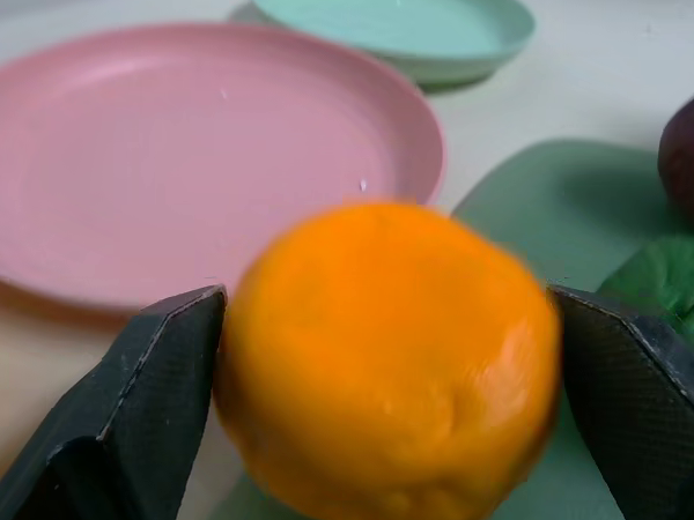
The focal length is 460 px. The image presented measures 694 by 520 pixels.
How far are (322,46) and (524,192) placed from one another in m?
0.134

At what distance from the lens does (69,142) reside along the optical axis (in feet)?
0.662

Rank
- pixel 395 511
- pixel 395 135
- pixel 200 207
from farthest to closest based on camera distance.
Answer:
pixel 395 135
pixel 200 207
pixel 395 511

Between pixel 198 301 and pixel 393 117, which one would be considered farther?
pixel 393 117

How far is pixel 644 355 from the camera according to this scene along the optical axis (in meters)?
0.067

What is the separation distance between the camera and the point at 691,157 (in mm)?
172

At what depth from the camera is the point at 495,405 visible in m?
0.069

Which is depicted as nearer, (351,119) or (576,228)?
(576,228)

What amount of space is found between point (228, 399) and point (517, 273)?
5.8 cm

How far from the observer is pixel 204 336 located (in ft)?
0.276

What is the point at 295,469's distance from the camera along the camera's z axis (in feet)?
0.231

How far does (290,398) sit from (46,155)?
0.185 metres

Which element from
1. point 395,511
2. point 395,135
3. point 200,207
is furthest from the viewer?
point 395,135

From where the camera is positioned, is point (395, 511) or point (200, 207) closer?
point (395, 511)

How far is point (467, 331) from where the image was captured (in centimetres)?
7.6

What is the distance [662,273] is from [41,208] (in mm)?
202

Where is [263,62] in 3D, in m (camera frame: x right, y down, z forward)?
(-0.049, -0.114, 0.263)

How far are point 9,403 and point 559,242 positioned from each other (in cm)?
19.5

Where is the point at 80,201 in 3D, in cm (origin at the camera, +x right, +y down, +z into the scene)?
(-10.5, -2.3, 17.7)

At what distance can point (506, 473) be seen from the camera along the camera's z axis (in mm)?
69

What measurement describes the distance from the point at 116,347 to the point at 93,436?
0.015 metres

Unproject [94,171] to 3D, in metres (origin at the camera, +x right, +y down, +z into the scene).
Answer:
(-0.107, -0.038, 0.191)

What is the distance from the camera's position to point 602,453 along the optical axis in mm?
77
